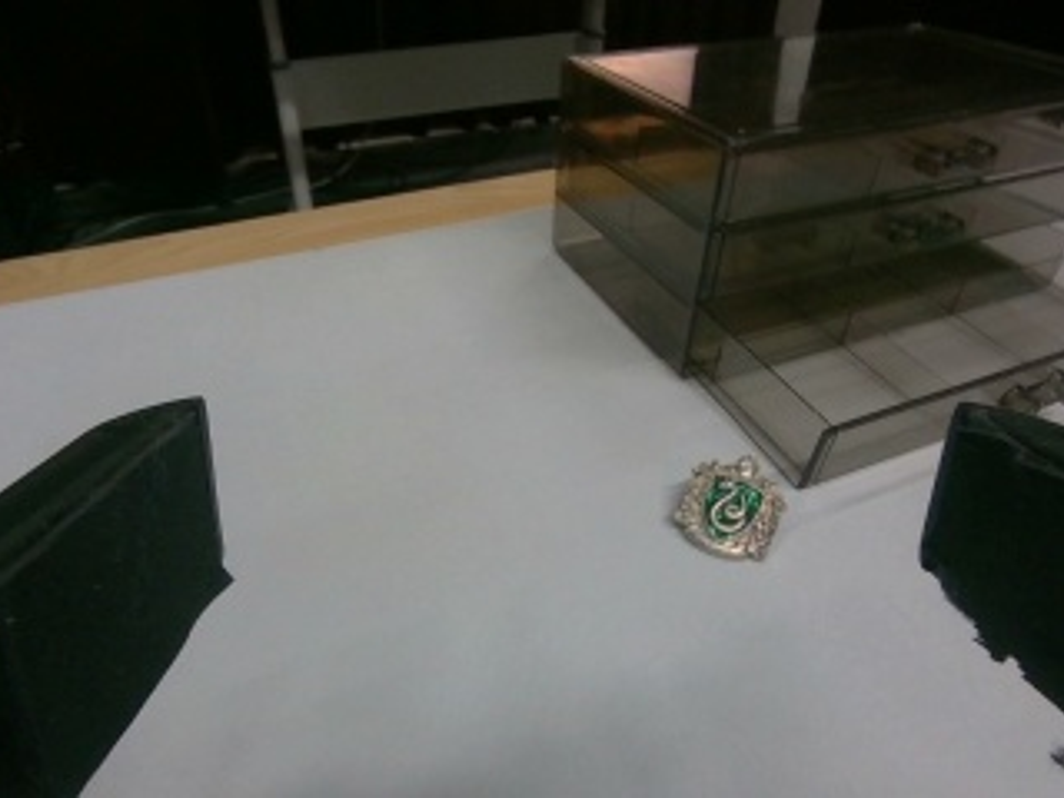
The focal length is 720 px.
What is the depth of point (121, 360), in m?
0.332
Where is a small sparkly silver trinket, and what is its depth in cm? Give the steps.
Pixel: (729, 507)
Edge pixels: (711, 552), (752, 461)
Size in pixels = √((752 − 711)² + (552 − 461)²) = 100 px
Physical size ≈ 3.7 cm
Distance = focal length × physical size / size in pixels = 720 × 3.7 / 100 = 26.6 cm
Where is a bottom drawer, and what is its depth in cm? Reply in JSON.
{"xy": [842, 360], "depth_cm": 33.1}
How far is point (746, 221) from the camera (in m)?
0.280
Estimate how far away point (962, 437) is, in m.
0.080
